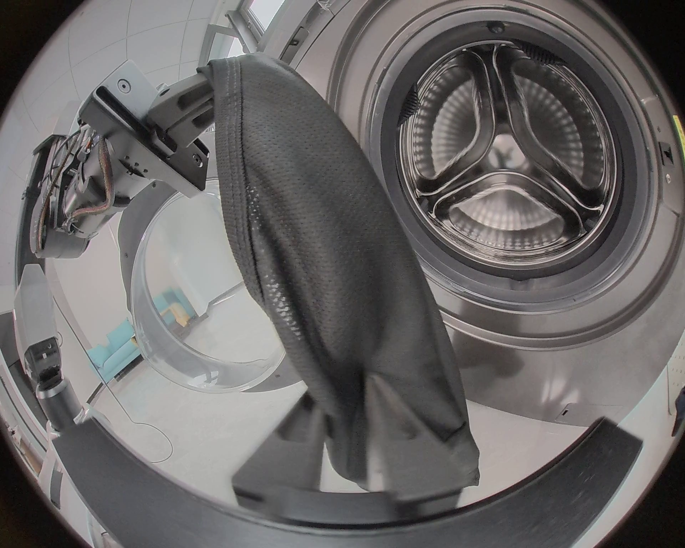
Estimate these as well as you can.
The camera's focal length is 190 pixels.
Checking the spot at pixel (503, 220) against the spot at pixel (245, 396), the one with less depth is the spot at pixel (503, 220).
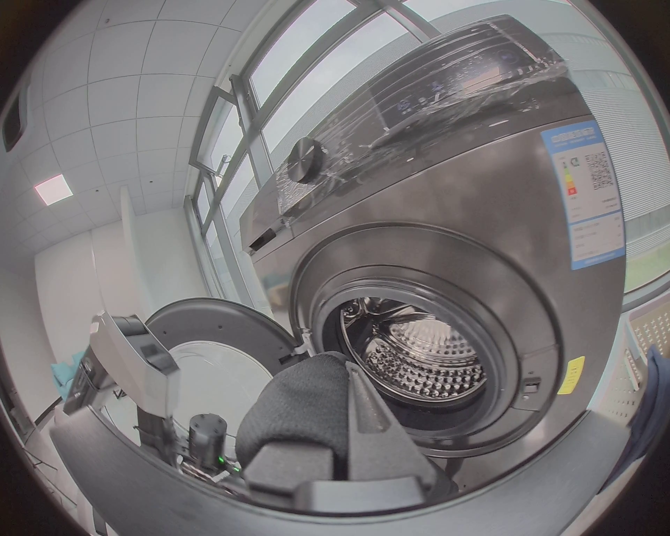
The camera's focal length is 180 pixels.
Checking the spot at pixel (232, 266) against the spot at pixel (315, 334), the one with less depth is the spot at pixel (315, 334).
